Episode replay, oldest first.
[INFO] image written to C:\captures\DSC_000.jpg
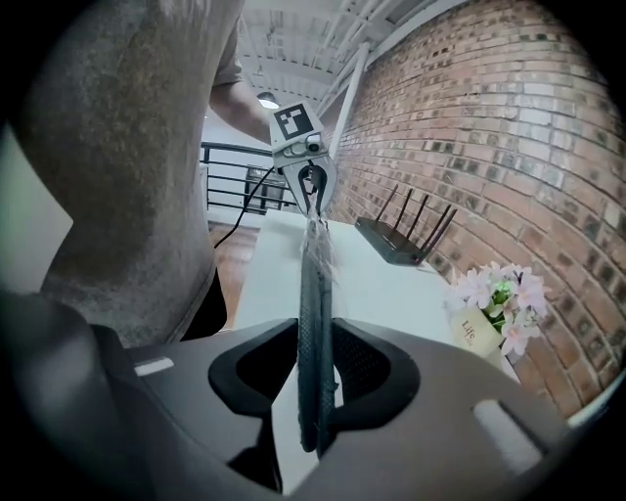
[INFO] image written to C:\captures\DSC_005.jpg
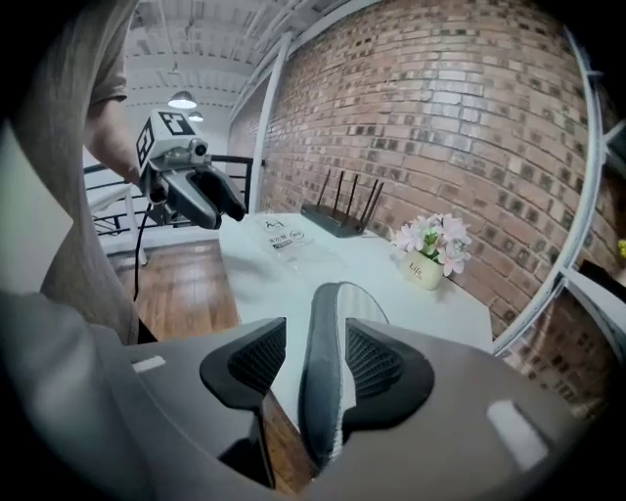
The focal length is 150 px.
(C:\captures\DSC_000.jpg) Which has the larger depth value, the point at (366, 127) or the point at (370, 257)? The point at (366, 127).
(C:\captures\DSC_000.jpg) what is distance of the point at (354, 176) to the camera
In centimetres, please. Around 121.6 centimetres.
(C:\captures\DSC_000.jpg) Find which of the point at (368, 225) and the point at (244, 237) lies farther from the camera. The point at (244, 237).
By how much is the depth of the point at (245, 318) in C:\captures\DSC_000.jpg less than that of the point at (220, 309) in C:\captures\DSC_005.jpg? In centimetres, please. 74.7 centimetres.
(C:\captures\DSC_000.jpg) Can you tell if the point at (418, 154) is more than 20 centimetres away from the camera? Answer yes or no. Yes.
